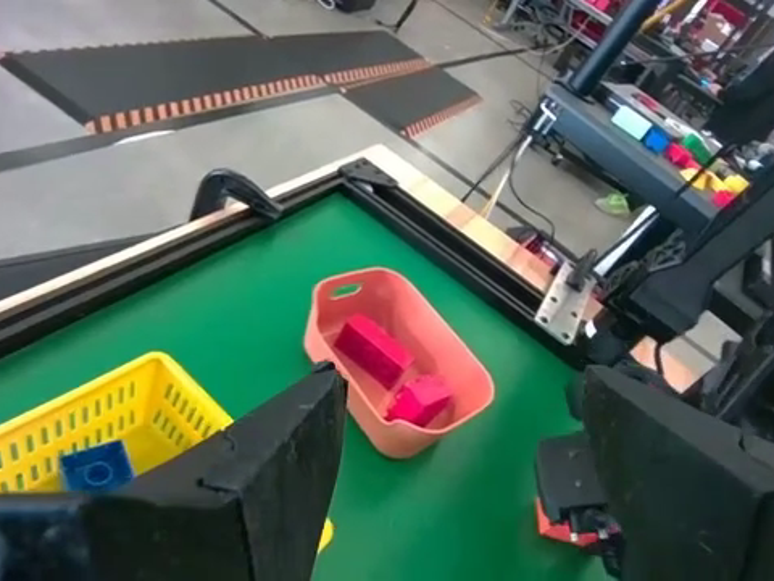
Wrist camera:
how far do I still have to push forward to be even with the red-orange basket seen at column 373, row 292
Give it in metres. Answer: 0.360
how do i move the hand so it points straight at the small blue block seen at column 97, row 470, left/right and up/down
Give it in metres. Count right and up as positive. Answer: [-0.192, -0.137]
Compute the lateral displacement of the red-orange basket from the center of the fingertips. Give it in metres. Positive means right. Answer: -0.054
Tell me the horizontal and vertical moves to align the end effector with the small red block seen at column 423, row 397. Give it in metres. Count right and up as positive. Answer: [-0.008, -0.147]
remaining TCP advance to the small red block seen at column 423, row 397 in metres? Answer: 0.241
Report the distance the small blue block seen at column 97, row 470 lies ahead of the fingertips along the gripper's heading. Give it in metres. Answer: 0.143
